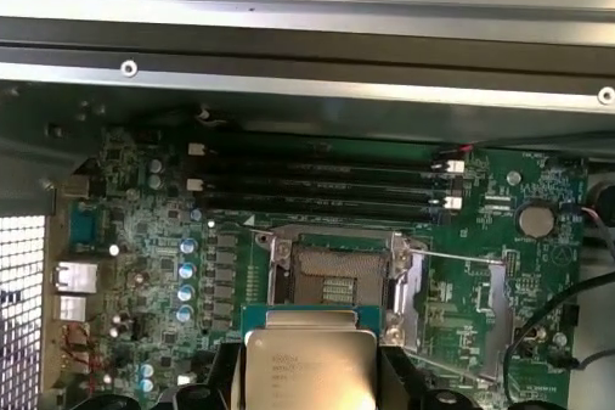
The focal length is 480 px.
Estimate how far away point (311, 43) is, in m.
0.137
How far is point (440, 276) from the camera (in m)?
0.291
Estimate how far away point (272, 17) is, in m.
0.137
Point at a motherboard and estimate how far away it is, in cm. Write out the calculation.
Pixel: (199, 223)
Opposite edges: (67, 263), (577, 272)
Apparent span = √((577 - 67)² + (272 - 263)²) = 510 px
Actual span ≈ 30.2 cm
Distance = focal length × actual span / apparent span = 480 × 30.2 / 510 = 28.4 cm
